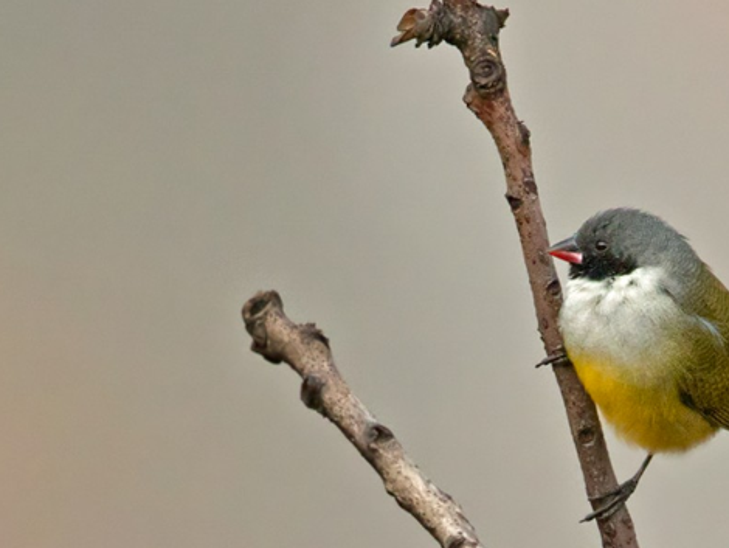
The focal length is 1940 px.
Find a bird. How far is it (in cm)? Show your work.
Position in the image: (658, 339)
Opposite edges: (590, 218), (711, 435)
Apparent size = sqrt((711 - 590)^2 + (435 - 218)^2) = 248 px
Real size ≈ 5.6 cm
Distance from the camera = focal length * real size / apparent size = 1940 * 5.6 / 248 = 43.8 cm
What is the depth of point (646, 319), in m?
0.429
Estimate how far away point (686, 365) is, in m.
0.432
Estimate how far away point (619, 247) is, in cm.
43.8
